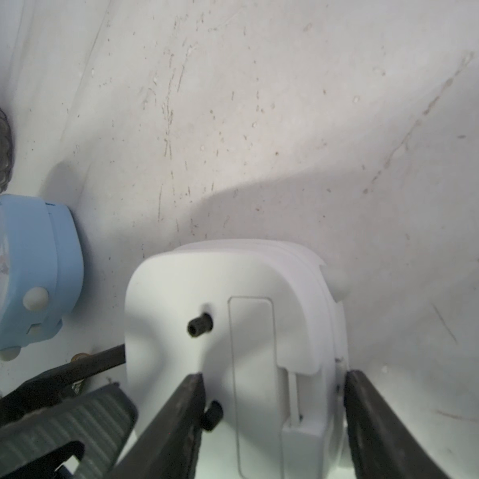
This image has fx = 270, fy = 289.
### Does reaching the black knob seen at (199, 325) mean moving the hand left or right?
Left

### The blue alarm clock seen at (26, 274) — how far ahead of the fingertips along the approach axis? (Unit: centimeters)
Roughly 7.5 centimeters

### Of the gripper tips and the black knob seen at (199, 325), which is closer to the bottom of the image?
The gripper tips

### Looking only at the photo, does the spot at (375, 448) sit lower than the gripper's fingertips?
Yes

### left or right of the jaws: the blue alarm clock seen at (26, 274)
Left

